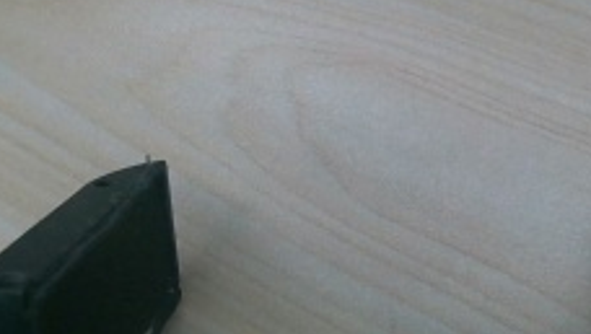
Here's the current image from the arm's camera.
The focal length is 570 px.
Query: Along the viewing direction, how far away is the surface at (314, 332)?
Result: roughly 9.7 cm
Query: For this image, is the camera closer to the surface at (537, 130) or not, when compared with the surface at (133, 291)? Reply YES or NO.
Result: NO
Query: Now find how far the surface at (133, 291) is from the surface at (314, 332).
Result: roughly 3.4 cm
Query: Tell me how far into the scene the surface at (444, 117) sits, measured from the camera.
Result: roughly 11.2 cm
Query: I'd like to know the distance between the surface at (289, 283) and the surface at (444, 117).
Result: roughly 4.5 cm
